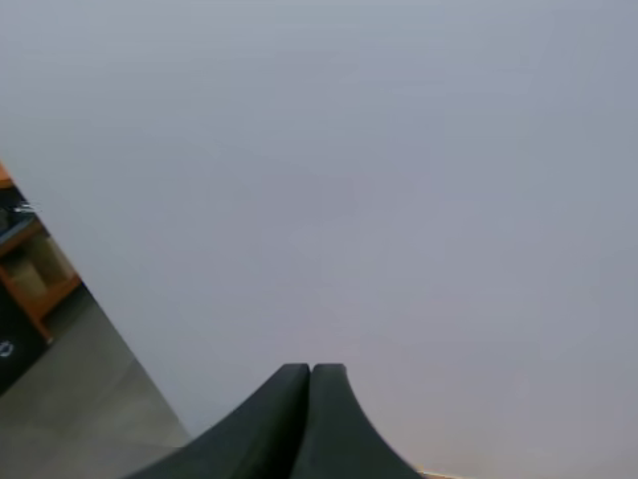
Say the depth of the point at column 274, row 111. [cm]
Looks like 31 centimeters.
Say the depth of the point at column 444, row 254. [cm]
Looks like 33 centimeters.
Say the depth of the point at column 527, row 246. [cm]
Looks like 30 centimeters.
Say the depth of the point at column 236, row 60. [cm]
Looks like 30 centimeters.
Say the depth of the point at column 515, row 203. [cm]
Looks like 29 centimeters.
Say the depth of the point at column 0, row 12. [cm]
Looks like 34 centimeters.
